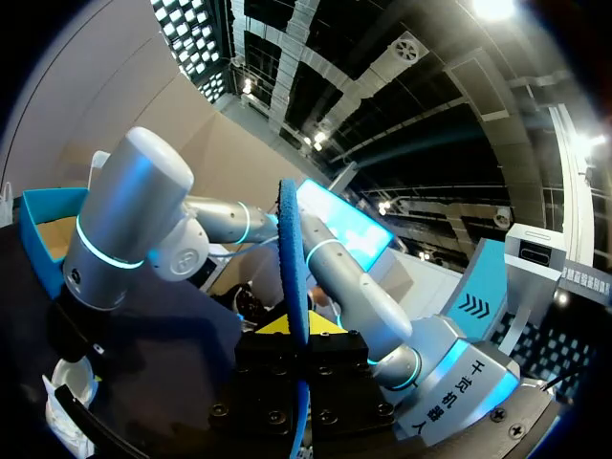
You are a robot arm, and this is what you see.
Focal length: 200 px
Operator: Along the optical axis, what's the offset from the spot at pixel column 264, row 163 to the spot at pixel column 473, row 231?
Robot: 10.3 feet
Operator: What's the z-distance of the spot at pixel column 222, row 180 from the camera?
Robot: 7.2 feet
Operator: Please compute the straight-line distance between the spot at pixel column 440, row 193 and the spot at pixel column 207, row 364.
Robot: 24.1 feet
Operator: Depth-wise, the spot at pixel column 440, row 193 or the spot at pixel column 234, row 164: which comes first?
Robot: the spot at pixel column 234, row 164
Operator: What's the z-distance of the spot at pixel column 207, row 364 from the camera?
Robot: 1.7 feet
Operator: Find the depth of the spot at pixel column 202, row 338.
Robot: 2.1 feet
Operator: What's the straight distance from the spot at pixel column 202, row 338 over to the spot at pixel column 264, row 163?
Robot: 6.6 feet
